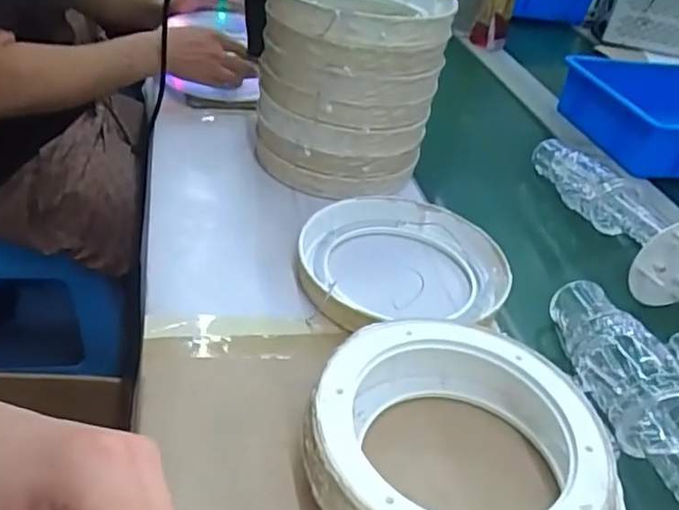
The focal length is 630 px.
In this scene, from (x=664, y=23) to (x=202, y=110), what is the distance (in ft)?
3.62

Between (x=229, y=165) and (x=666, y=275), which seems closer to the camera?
(x=666, y=275)

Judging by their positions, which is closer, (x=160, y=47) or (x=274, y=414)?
(x=274, y=414)

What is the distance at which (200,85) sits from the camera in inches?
36.40

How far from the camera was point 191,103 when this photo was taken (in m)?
0.96

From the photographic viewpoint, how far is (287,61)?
0.72 m

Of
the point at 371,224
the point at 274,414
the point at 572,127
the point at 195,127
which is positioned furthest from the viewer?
the point at 572,127

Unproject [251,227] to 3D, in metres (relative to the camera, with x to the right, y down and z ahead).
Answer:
(-0.101, -0.032, 0.720)

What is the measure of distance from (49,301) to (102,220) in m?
0.23

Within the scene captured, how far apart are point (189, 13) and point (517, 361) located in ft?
2.83

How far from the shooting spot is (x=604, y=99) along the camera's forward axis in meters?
1.06

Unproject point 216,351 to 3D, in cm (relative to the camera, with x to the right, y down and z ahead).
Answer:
(-10.8, 8.4, 54.6)

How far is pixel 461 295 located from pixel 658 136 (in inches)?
20.30

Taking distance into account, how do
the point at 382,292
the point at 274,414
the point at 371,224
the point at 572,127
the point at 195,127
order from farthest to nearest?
the point at 572,127, the point at 195,127, the point at 371,224, the point at 382,292, the point at 274,414

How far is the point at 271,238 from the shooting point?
696 millimetres

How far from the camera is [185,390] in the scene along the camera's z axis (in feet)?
1.65

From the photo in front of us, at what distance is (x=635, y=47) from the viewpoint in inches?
58.28

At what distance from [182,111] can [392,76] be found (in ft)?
1.34

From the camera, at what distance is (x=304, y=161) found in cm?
75.5

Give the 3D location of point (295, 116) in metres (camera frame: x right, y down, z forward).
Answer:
(-0.050, -0.159, 0.725)

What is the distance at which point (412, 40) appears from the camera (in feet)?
2.19

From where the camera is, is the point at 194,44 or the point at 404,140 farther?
the point at 194,44

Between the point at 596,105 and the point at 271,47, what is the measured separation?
620 millimetres
